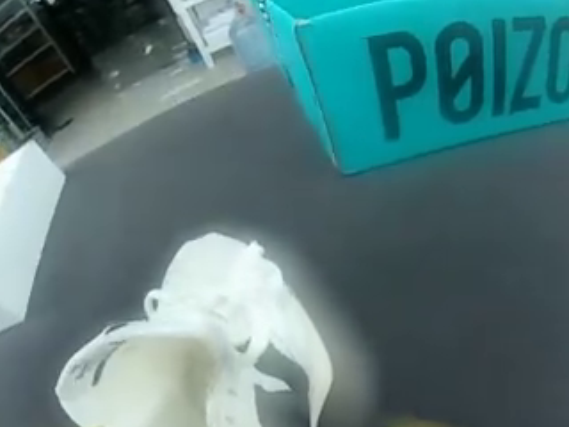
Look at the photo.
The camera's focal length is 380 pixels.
How much more depth does point (96,64) have than point (56,145)? A rough figure will do. Write numbers in words. One hundred twenty centimetres.
What's the distance from my viewpoint to point (351,340)? A rough figure will do. Write numbers in words. Twenty-five centimetres.
Distance of point (121,274) from the lens? A rough figure will do. Write numbers in words. Thirty-six centimetres.
how far away is point (488,379) from point (121,274)
A rough figure will do. Write numbers in words. Thirty-five centimetres.
Tell me which of point (150,102) and point (477,383) sits nearer to the lens. Point (477,383).
